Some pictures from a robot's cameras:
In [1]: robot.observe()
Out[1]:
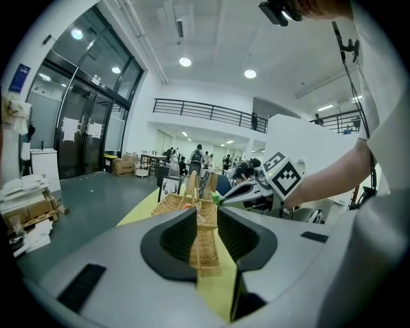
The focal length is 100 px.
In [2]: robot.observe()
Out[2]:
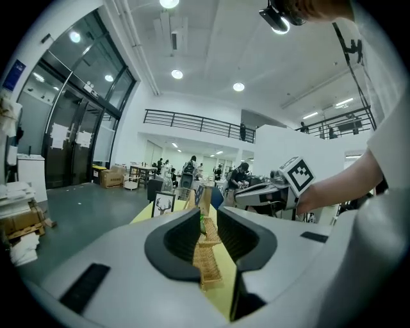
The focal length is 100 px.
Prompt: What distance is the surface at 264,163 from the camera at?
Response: 3.94 metres

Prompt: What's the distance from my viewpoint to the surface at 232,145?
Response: 4.73 metres

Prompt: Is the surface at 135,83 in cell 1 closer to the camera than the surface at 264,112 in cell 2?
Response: Yes

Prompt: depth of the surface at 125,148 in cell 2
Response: 3.34 metres

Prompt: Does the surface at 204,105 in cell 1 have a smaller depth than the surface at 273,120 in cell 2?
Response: Yes

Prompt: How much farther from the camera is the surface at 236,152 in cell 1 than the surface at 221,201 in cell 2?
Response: 4.64 metres

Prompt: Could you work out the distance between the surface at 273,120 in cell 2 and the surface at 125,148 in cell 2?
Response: 8.24 metres

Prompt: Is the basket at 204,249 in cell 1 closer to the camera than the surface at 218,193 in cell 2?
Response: Yes

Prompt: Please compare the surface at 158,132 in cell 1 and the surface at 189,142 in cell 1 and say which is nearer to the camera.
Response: The surface at 158,132 in cell 1

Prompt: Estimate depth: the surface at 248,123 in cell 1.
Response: 4.60 metres

